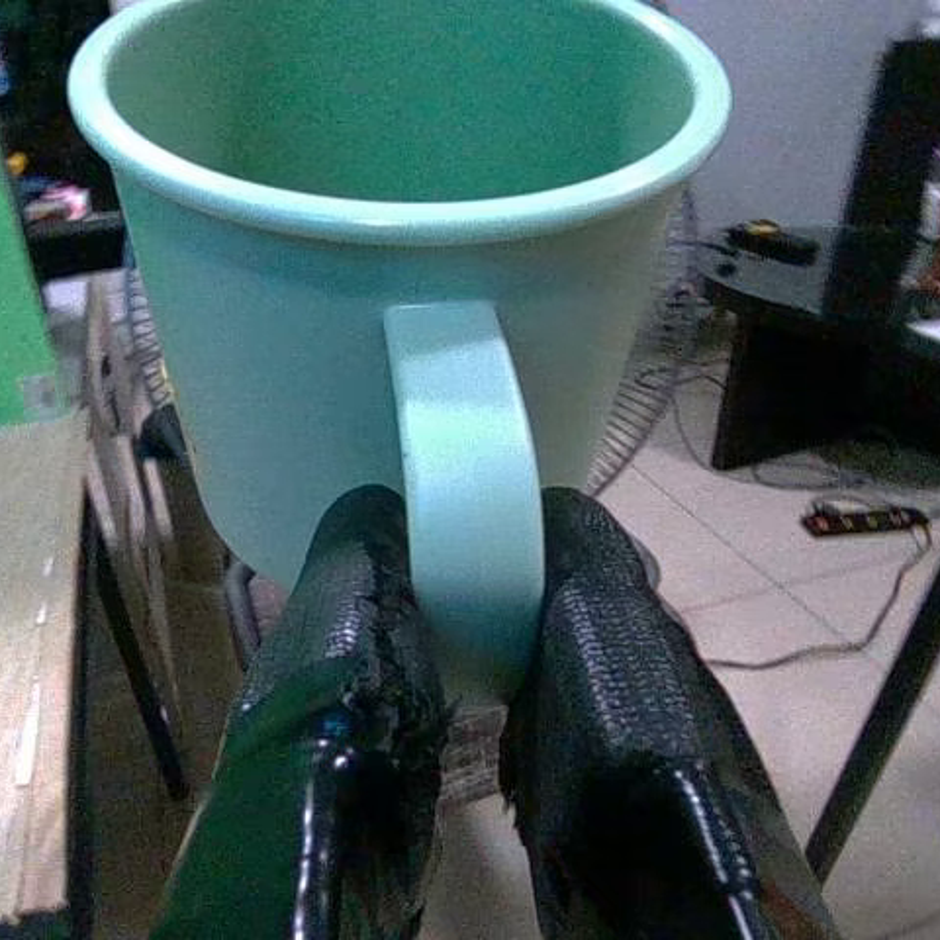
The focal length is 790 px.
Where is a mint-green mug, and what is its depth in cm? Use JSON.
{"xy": [400, 253], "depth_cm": 7.9}
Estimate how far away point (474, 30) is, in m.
0.13
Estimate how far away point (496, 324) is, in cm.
8.2
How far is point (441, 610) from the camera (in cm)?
7.1
